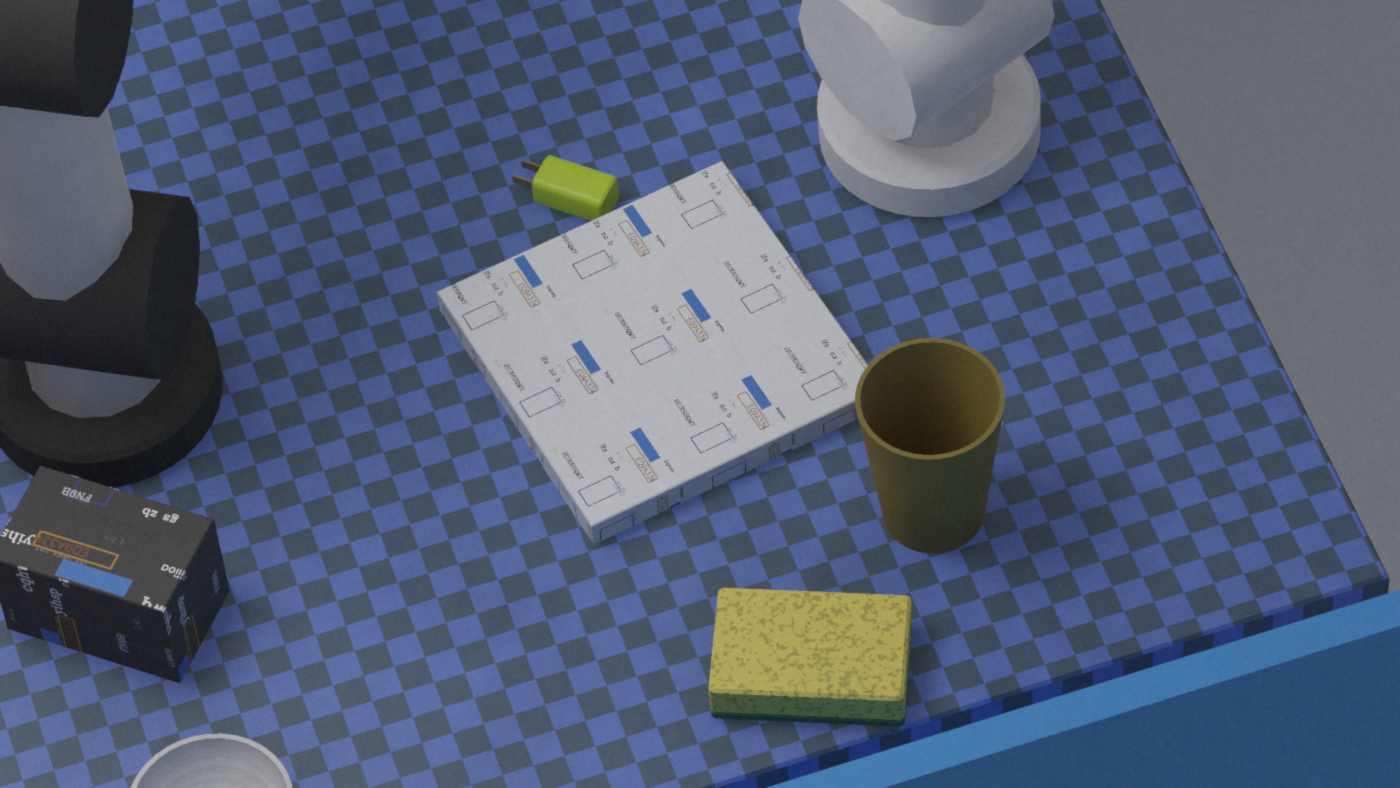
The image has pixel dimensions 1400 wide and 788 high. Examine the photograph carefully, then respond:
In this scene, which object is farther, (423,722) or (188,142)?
(188,142)

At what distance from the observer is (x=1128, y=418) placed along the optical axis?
10.438ft

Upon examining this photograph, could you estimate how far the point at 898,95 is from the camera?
318.4cm

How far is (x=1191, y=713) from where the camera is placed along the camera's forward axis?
8.829 feet

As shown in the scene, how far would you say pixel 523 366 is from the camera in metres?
3.20

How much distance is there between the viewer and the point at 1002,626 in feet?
10.17

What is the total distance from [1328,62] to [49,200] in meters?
1.61

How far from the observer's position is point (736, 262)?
10.630ft

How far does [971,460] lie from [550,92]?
450mm

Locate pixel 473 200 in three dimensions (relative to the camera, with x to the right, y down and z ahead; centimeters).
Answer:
(-13.8, -11.8, 330.4)

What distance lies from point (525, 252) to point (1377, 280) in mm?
1161

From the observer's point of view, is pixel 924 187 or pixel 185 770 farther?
pixel 924 187

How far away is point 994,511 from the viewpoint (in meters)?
3.15

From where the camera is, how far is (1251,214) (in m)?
4.27

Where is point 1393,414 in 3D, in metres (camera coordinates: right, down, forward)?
(0.532, 0.016, 4.149)

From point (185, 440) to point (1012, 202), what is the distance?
522mm

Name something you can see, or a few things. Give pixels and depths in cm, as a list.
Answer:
- cup (931, 439): 314.2 cm

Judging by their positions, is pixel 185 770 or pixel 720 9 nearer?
pixel 185 770
